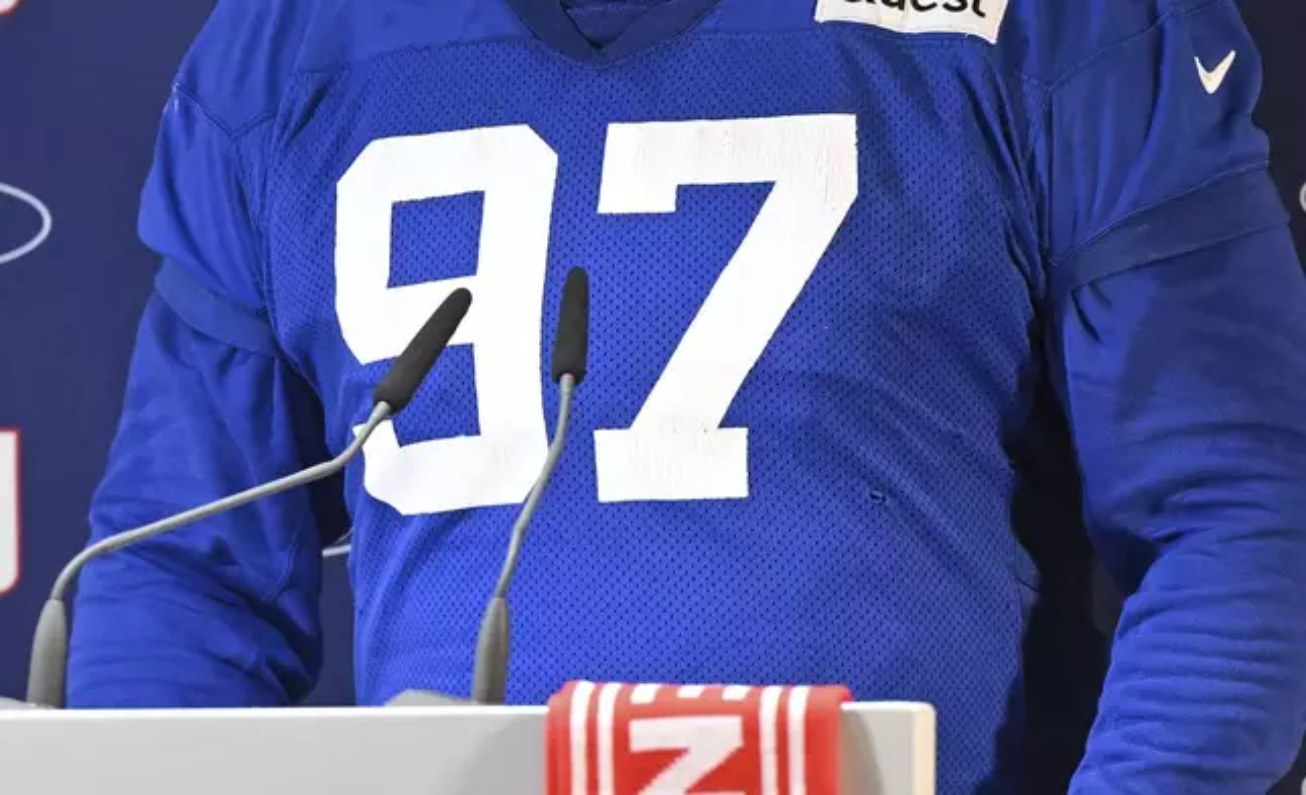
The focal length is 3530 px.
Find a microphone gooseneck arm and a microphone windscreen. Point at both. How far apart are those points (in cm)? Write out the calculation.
Microphone gooseneck arm: pixel (497, 605), depth: about 186.8 cm
Microphone windscreen: pixel (422, 353), depth: about 196.4 cm
Difference in the image plane: about 14.2 cm
Depth difference = 196.4 - 186.8 = 9.6 cm
Straight-line distance = sqrt(difference in the image plane^2 + depth difference^2) = sqrt(14.2^2 + 9.6^2) = 17.1 cm
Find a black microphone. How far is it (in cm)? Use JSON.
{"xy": [384, 410], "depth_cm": 193.0}
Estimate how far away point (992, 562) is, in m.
2.376
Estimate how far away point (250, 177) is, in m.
2.539
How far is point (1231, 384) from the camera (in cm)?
229.4
